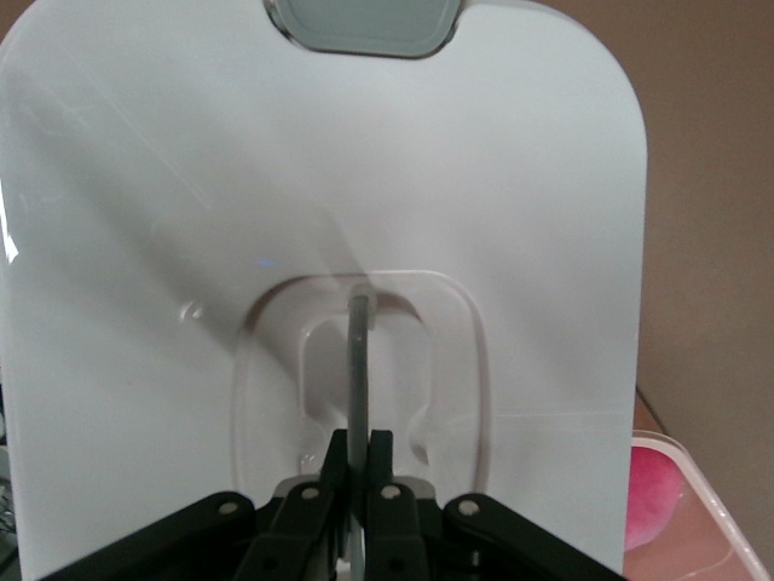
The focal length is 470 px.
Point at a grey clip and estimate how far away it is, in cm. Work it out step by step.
Pixel: (363, 21)
Edges: (278, 29), (454, 29)
Span in the image = 454 − 278 = 176 px
Real span ≈ 5.9 cm
Distance from the camera = focal length × real span / span in the image = 470 × 5.9 / 176 = 15.8 cm
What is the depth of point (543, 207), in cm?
17.8
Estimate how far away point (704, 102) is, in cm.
39.8
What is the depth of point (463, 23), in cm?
16.2
